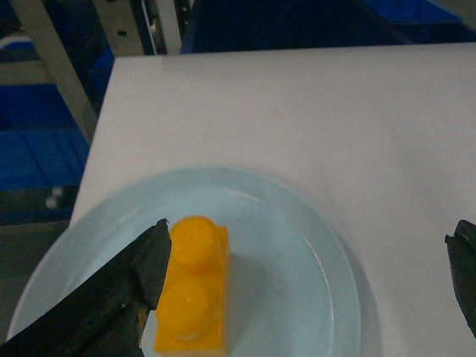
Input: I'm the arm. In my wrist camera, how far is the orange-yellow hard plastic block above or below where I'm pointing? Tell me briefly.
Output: The orange-yellow hard plastic block is 62mm down.
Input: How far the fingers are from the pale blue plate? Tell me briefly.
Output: Close to 121mm.
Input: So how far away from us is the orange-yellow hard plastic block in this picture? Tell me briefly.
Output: About 154mm.
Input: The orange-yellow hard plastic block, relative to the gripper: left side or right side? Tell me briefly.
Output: I'm going with left.
